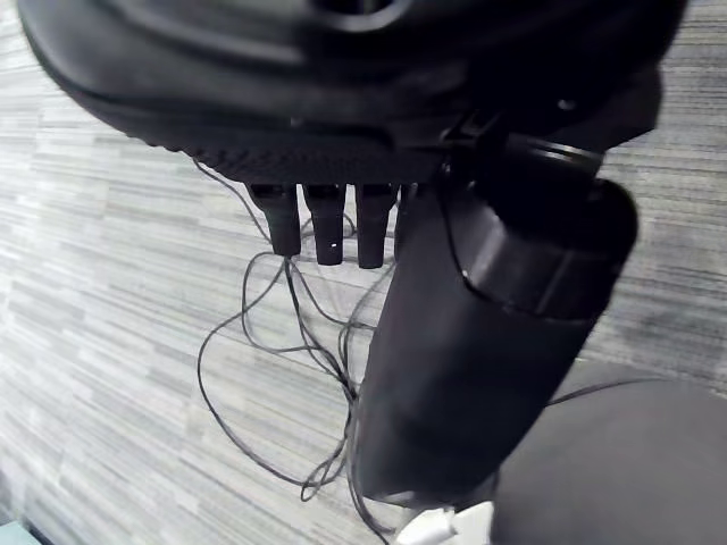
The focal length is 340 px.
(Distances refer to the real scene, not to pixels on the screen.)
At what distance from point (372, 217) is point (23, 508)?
6.401ft

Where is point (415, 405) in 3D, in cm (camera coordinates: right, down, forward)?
(0.9, 3.0, 8.7)

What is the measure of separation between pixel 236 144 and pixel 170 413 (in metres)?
1.114

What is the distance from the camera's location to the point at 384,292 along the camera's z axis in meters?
0.705

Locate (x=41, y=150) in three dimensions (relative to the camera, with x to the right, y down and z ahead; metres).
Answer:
(-1.261, -0.515, 1.285)

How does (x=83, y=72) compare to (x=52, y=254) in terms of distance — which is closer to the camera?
(x=83, y=72)

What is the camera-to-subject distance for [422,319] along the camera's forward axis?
76mm

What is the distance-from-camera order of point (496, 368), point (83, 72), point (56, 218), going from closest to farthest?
point (83, 72)
point (496, 368)
point (56, 218)

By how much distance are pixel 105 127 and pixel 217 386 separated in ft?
3.076

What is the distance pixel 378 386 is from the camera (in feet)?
0.324

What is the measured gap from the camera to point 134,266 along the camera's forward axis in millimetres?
1036

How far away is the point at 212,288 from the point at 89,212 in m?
0.623

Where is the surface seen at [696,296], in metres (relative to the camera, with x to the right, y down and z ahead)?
(0.442, 0.012, 0.480)

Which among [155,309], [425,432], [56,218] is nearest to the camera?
[425,432]

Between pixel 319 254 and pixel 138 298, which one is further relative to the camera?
pixel 138 298

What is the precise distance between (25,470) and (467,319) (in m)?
1.906

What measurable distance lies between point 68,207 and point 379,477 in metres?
1.558

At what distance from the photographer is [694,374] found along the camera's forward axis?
47.6 centimetres

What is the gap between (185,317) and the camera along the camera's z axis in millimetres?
942

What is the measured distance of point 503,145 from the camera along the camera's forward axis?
0.200ft

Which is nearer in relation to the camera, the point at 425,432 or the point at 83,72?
the point at 83,72

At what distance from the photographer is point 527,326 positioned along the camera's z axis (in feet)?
0.197

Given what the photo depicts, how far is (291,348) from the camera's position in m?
0.799
